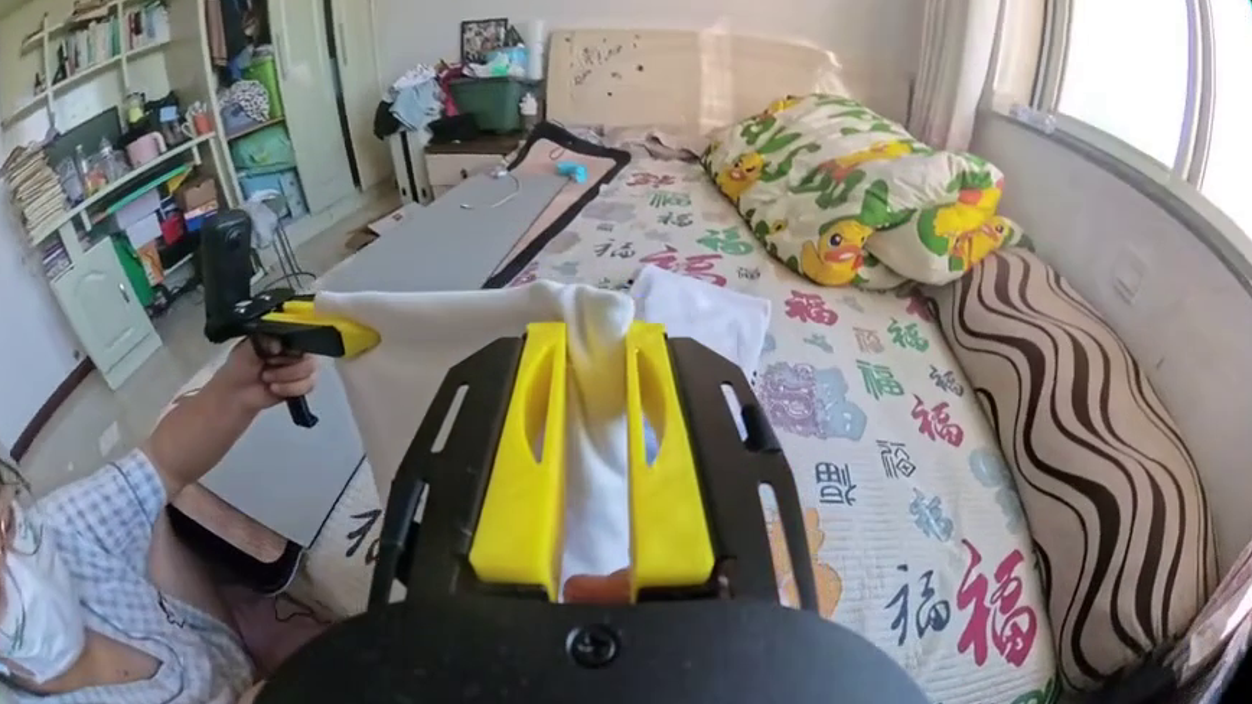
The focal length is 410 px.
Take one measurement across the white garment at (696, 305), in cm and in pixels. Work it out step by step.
Actual span ≈ 29.3 cm
Edge pixels: (638, 272), (763, 343)
Span in pixels = √((763 − 638)² + (343 − 272)²) = 144 px
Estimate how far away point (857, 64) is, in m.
1.652
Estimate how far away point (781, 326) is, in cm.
81.7
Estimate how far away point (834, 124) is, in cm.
111.6
